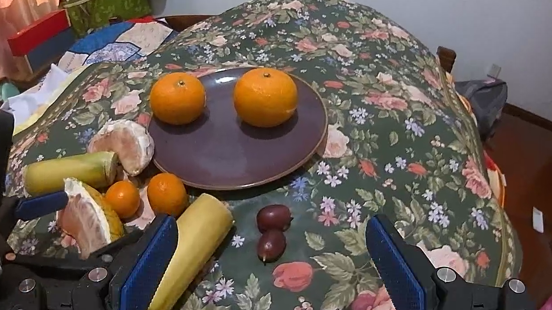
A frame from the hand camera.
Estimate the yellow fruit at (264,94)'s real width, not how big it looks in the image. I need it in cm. Close to 6.3 cm.
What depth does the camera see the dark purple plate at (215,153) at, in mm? Maybe 269 mm.
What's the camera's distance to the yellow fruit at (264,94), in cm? Close to 25.8 cm.
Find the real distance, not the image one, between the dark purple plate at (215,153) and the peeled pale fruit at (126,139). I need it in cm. ~9.1 cm
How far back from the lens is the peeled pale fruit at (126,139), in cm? That's 24.2 cm.
